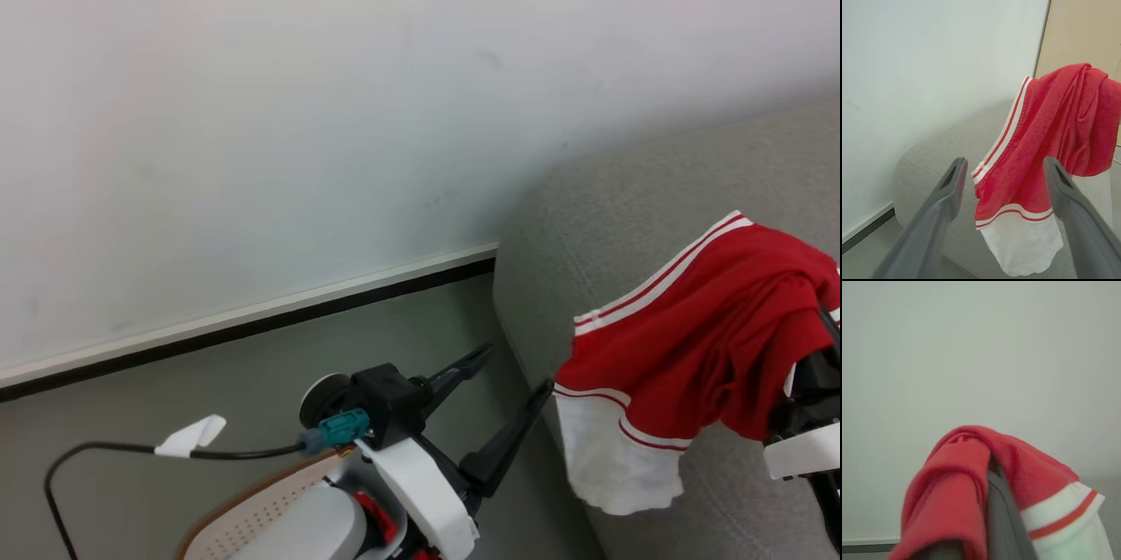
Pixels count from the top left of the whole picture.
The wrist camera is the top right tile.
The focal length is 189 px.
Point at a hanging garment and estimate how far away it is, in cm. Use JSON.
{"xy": [1061, 127], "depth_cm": 22.3}
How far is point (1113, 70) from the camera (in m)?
1.31
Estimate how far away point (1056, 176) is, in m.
0.09
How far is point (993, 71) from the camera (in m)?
1.03
